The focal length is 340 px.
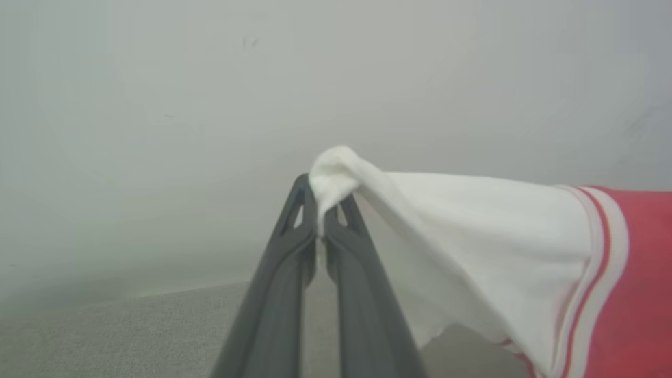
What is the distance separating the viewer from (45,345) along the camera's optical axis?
1.087ft

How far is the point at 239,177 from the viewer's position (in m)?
0.499

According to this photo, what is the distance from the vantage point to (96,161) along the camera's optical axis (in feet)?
1.469

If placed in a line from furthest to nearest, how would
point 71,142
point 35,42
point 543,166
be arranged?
point 543,166, point 71,142, point 35,42

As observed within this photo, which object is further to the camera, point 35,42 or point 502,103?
point 502,103

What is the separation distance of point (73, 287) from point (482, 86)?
0.651 m

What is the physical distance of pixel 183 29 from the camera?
0.374 meters

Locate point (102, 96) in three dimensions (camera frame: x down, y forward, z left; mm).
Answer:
(-115, 401, 289)

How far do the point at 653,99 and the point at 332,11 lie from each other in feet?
1.929

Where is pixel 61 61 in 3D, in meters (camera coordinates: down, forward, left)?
(-0.148, 0.371, 0.322)

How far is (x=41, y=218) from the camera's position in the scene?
48.4cm

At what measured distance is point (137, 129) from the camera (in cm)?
43.2

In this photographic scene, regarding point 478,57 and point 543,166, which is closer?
point 478,57

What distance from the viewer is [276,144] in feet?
1.570

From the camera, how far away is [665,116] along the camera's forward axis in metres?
0.582

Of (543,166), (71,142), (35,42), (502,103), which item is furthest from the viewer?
(543,166)

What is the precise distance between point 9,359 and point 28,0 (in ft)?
1.208

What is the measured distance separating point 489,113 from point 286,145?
0.317 m

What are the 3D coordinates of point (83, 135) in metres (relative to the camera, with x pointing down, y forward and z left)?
(-0.070, 0.424, 0.330)

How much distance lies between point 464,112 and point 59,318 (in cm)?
57.2

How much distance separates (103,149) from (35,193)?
5.08 inches

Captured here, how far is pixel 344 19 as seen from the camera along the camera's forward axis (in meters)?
0.399
